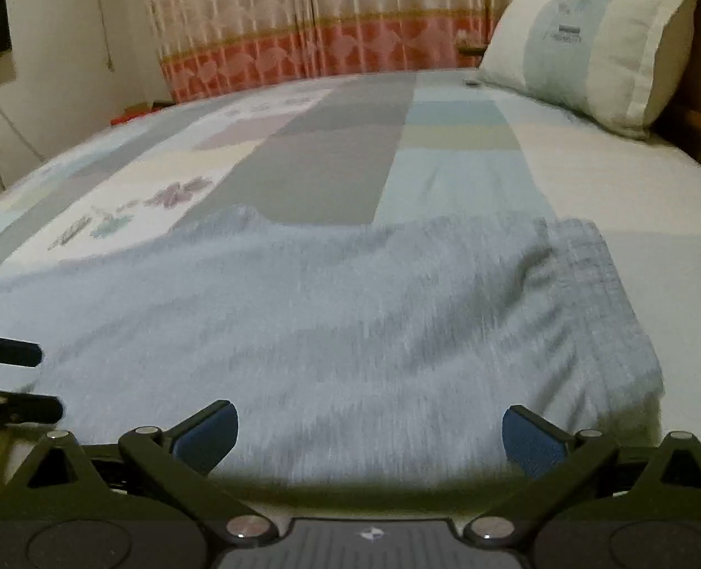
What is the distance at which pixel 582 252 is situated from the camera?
219mm

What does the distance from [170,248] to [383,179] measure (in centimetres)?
24.1

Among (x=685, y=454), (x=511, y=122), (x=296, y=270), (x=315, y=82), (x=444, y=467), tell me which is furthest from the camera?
(x=315, y=82)

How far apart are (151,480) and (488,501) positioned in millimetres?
140

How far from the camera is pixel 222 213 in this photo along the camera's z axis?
39.4 cm

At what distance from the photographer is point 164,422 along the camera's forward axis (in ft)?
0.680

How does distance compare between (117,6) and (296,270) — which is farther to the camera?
(117,6)

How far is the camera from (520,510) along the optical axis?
58mm

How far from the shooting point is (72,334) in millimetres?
297

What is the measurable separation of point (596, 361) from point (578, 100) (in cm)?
65.3

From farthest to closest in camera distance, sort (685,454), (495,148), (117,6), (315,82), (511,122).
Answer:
(117,6), (315,82), (511,122), (495,148), (685,454)

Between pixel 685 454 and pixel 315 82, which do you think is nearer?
pixel 685 454

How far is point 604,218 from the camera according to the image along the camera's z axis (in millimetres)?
336

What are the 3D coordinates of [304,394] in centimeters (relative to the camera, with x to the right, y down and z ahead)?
(-2.5, 5.7, 21.3)

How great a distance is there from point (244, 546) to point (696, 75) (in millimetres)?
818

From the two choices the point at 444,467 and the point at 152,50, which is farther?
the point at 152,50

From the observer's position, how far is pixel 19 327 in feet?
1.059

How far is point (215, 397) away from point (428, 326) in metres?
0.126

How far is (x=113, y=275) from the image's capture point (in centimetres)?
36.7

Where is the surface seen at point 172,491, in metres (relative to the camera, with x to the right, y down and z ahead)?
(-0.033, 0.037, 0.065)

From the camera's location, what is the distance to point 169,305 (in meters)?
0.306

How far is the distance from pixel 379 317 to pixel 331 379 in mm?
51

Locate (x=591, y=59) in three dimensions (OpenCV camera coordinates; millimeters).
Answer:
(401, -395, 548)
